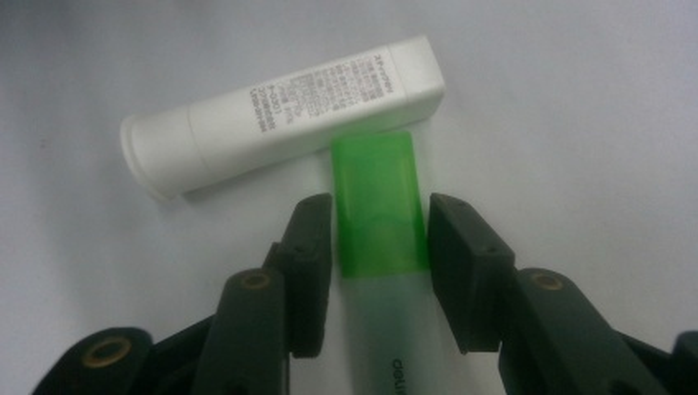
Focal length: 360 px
Q1. the green cap at (374, 198) or the surface at (165, 30) nearer to camera
A1. the green cap at (374, 198)

Q2. how far the green cap at (374, 198) from the white tube at (280, 106)
A2. ~3.6 centimetres

Q3. please estimate depth for the surface at (116, 38)
A3. ~12.7 centimetres

